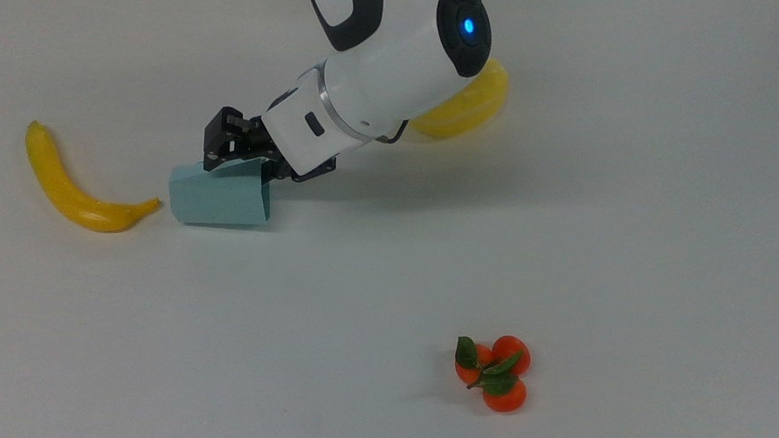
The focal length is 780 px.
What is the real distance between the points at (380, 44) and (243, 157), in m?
0.236
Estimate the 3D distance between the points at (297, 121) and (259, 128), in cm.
10.1
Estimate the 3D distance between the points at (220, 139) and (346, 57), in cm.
18.0
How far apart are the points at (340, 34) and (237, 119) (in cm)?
16.7
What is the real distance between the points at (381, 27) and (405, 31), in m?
0.027
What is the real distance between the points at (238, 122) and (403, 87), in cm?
20.6
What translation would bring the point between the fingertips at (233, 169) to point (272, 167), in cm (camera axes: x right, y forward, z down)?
4.5, -0.8, -0.1
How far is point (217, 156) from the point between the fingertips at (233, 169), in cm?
6.1
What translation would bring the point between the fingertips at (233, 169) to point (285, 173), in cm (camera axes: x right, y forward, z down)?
6.0, -2.2, 0.6
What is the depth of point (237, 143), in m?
0.802
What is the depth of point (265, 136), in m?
0.769
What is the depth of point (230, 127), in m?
0.755
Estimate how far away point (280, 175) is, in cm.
85.6
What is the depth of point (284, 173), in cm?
84.9
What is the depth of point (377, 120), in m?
0.674
